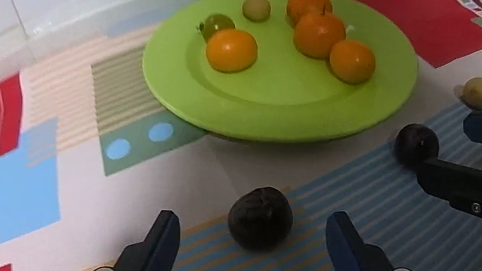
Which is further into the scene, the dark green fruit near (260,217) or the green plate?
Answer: the green plate
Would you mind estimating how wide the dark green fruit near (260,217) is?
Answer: 2.9 cm
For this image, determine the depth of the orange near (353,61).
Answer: 19.3 cm
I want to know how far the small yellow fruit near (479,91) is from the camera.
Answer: 18.3 cm
